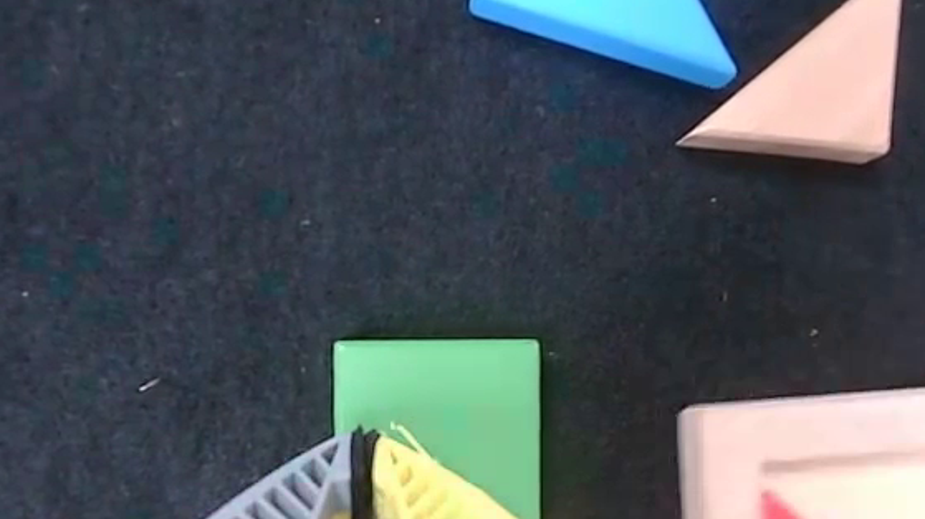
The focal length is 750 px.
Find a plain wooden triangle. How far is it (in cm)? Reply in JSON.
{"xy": [819, 103], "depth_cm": 12.8}
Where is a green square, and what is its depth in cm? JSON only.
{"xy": [462, 395], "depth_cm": 12.7}
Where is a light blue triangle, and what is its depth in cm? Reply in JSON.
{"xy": [627, 7], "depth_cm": 12.7}
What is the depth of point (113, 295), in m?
0.132
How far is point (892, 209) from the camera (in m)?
0.135
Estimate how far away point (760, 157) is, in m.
0.134
